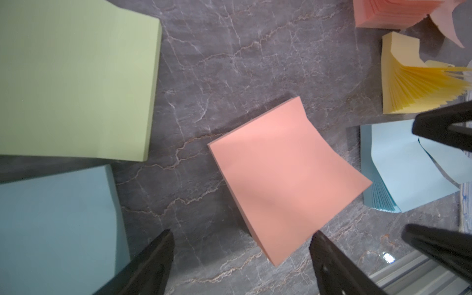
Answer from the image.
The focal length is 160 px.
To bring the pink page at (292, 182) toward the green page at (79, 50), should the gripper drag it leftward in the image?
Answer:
yes
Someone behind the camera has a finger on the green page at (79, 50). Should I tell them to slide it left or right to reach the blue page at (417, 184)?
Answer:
right
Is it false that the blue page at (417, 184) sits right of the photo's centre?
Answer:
no
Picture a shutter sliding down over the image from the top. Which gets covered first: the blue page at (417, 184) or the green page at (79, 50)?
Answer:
the green page
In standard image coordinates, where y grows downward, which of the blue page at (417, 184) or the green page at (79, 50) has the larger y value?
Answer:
the blue page
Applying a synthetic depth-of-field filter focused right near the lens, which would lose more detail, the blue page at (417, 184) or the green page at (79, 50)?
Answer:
the blue page
